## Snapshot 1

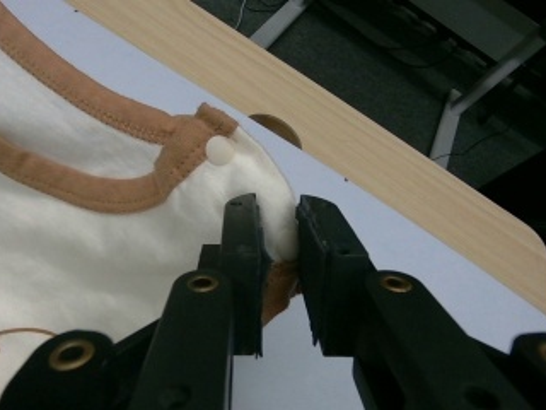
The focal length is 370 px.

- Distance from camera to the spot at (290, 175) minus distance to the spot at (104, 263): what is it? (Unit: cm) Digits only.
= 10.5
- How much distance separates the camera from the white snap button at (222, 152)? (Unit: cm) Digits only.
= 9.7
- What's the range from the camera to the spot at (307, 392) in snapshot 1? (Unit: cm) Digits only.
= 17.0
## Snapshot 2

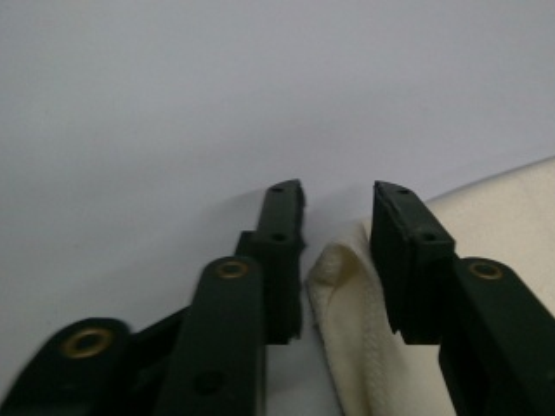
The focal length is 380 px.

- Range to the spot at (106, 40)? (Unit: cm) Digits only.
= 12.8
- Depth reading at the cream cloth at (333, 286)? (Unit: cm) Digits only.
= 9.3
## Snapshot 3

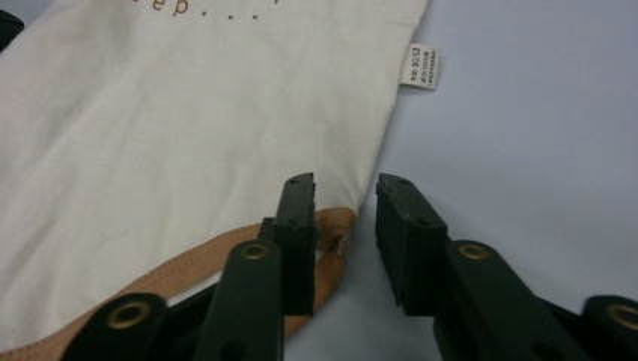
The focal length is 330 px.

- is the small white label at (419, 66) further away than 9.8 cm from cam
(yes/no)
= yes
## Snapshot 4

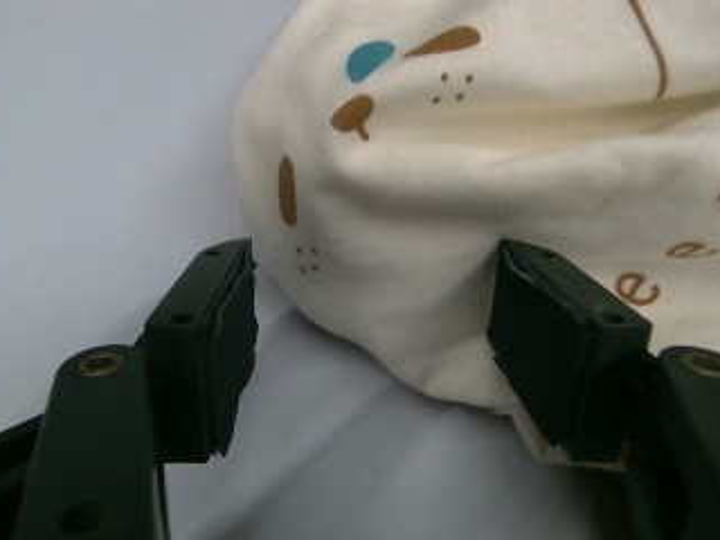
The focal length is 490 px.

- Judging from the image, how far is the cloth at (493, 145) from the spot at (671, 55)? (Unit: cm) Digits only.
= 3.4
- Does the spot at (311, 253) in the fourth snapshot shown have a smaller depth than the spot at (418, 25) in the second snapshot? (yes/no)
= yes
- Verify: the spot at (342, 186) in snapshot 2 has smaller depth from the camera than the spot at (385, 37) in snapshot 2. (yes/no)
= yes
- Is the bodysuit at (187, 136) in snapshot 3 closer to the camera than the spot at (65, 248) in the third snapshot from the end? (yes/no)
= no
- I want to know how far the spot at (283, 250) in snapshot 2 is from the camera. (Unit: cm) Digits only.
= 7.3
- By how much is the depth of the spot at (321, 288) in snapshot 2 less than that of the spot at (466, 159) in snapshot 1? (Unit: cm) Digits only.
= 133.4
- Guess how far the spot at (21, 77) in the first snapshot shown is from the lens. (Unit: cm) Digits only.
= 11.6
